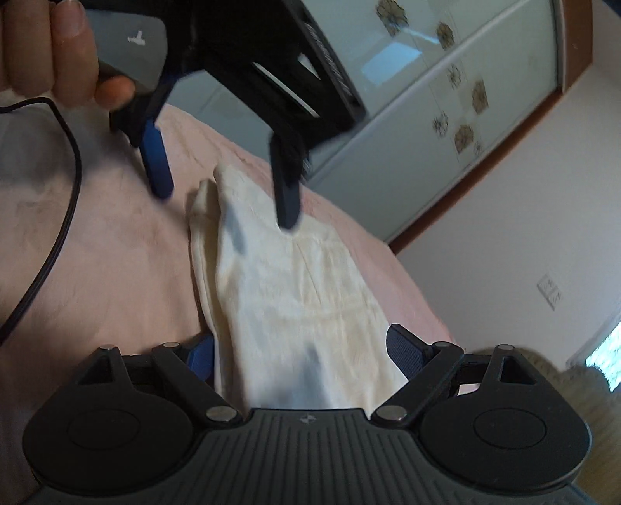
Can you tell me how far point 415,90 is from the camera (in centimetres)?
91.9

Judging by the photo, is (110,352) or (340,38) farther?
(340,38)

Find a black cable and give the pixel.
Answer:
(74, 194)

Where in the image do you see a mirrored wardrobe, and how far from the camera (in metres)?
(427,97), 0.970 metres

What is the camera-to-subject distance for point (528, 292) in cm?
122.9

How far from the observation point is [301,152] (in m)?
0.11

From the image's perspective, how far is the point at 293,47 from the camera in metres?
0.09

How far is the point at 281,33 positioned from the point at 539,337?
1.67 meters

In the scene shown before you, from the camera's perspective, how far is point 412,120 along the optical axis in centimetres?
104.3

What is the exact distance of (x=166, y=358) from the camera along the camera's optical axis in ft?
0.26

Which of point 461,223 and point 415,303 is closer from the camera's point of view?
point 415,303

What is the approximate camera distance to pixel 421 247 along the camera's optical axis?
166.5 centimetres

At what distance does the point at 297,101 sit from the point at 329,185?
1079 mm

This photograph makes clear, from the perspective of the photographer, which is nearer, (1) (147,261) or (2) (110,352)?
(2) (110,352)

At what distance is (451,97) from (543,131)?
0.95 m

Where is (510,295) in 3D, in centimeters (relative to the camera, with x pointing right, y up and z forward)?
(107.5, -16.4, 128.7)

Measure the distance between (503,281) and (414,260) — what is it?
1.835 ft

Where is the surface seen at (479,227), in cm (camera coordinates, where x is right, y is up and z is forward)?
(97.6, 21.4, 147.6)

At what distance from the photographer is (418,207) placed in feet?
5.26
